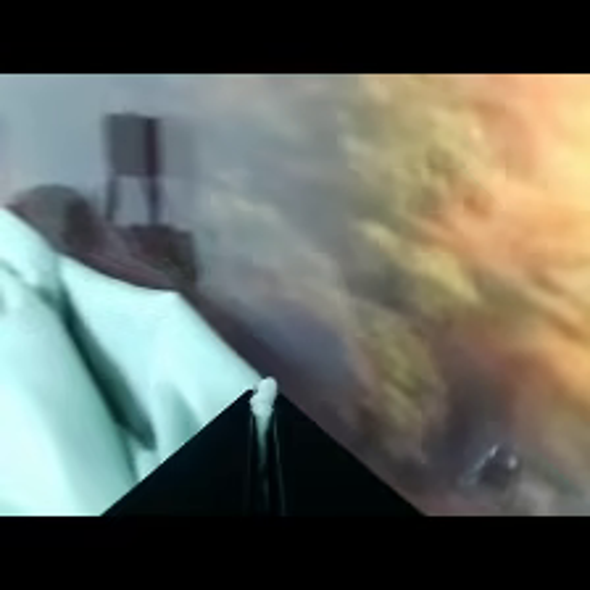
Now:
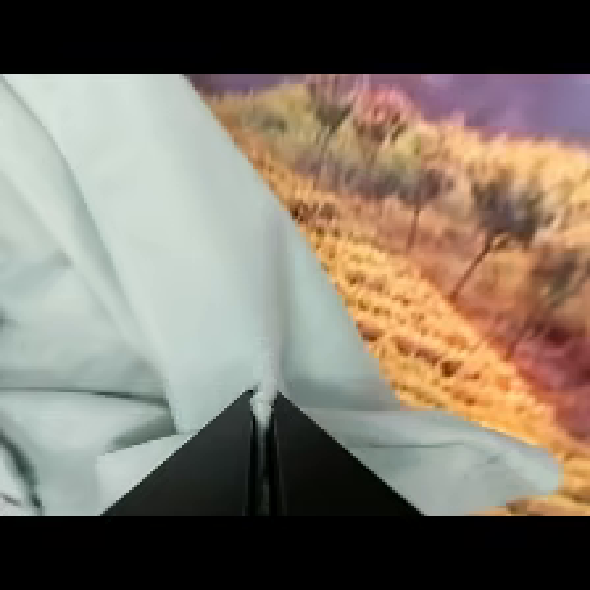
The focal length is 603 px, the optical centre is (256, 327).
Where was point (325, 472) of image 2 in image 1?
on the gripper
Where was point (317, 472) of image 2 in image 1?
on the gripper
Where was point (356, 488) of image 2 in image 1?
on the gripper
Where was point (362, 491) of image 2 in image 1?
on the gripper
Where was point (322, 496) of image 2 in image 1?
on the gripper
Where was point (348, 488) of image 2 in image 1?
on the gripper
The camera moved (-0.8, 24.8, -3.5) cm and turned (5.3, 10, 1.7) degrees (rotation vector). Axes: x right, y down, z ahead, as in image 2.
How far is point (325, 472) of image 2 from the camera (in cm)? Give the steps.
In image 1: it moves with the camera, so can't triangulate
Depth ≈ 13.7 cm
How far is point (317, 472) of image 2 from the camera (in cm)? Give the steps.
In image 1: it moves with the camera, so can't triangulate
Depth ≈ 13.7 cm
